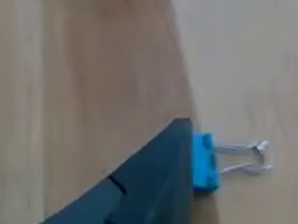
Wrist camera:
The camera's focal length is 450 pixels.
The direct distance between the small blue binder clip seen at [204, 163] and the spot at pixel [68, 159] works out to 0.04 metres.
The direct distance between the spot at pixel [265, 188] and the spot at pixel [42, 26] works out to 0.09 metres.
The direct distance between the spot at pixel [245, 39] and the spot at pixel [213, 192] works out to 0.05 metres.
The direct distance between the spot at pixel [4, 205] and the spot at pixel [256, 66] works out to 0.08 metres.
